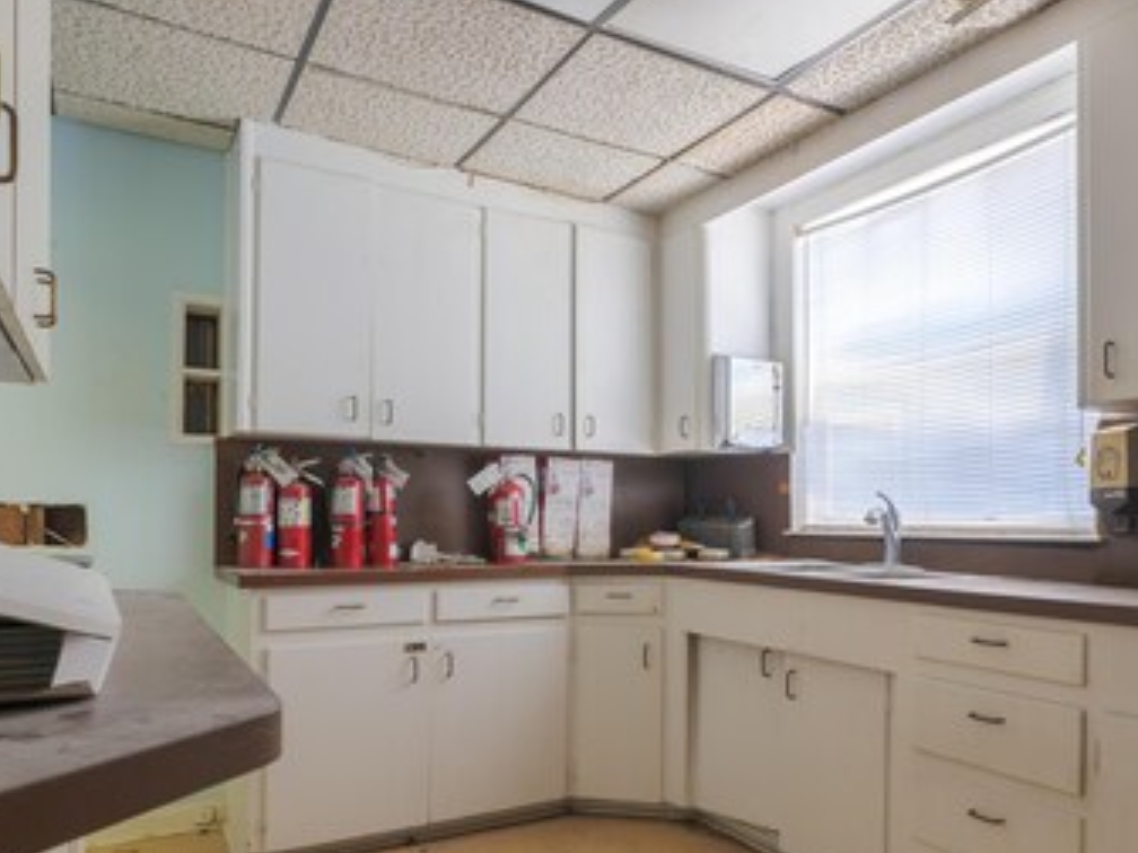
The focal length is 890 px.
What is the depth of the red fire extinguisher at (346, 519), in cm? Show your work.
Opposite edges: (346, 457), (346, 570)
Real size ≈ 38.9 cm
Size in the image = 570 − 457 = 113 px
Depth = focal length × real size ÷ size in the image = 890 × 38.9 ÷ 113 = 306.4 cm
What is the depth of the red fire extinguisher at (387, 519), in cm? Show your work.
Opposite edges: (389, 456), (380, 568)
Real size ≈ 40.1 cm
Size in the image = √((389 − 380)² + (568 − 456)²) = 112 px
Depth = focal length × real size ÷ size in the image = 890 × 40.1 ÷ 112 = 318.7 cm
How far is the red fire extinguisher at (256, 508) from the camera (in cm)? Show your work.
Opposite edges: (254, 458), (251, 569)
Real size ≈ 36.1 cm
Size in the image = √((254 − 251)² + (569 − 458)²) = 111 px
Depth = focal length × real size ÷ size in the image = 890 × 36.1 ÷ 111 = 289.5 cm
